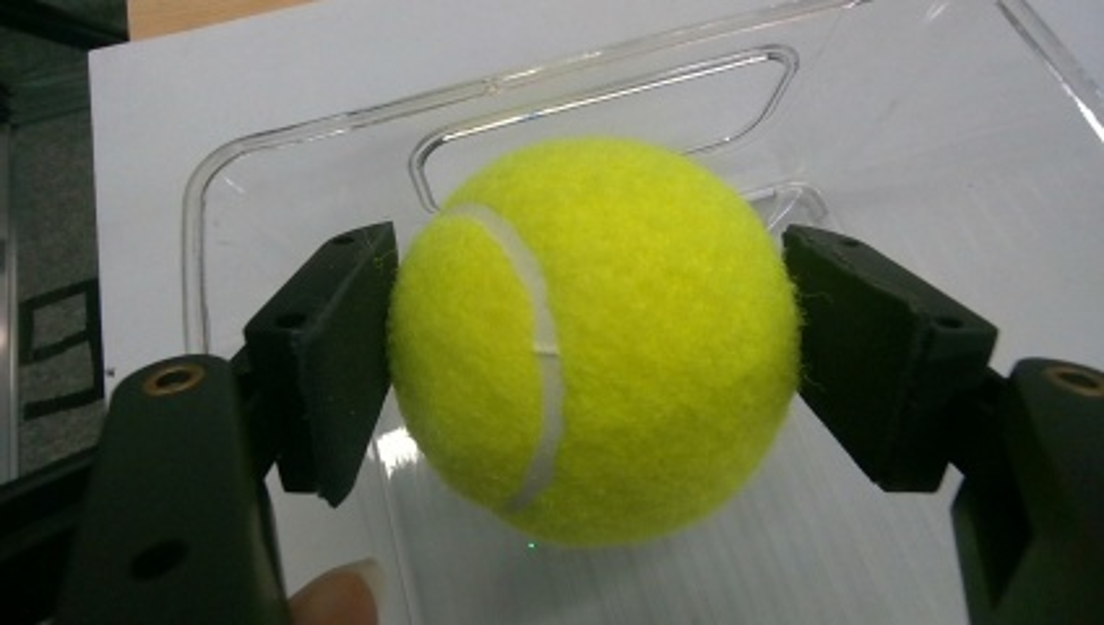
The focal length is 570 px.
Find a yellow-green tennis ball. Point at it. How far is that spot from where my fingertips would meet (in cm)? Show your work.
Where the fingertips would meet: at (577, 288), depth ≈ 10.8 cm
Yellow-green tennis ball: at (594, 311), depth ≈ 8.0 cm
Forward = object depth - fingertip depth = 8.0 - 10.8 = -2.8 cm
Right of the fingertips ≈ 0.1 cm
Down from the fingertips ≈ 0.4 cm
Total distance = √(forward² + right² + down²) = √((-2.8)² + 0.1² + 0.4²) = 2.8 cm
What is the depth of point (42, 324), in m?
0.982
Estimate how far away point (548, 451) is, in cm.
8.3
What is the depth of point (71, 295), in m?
0.998
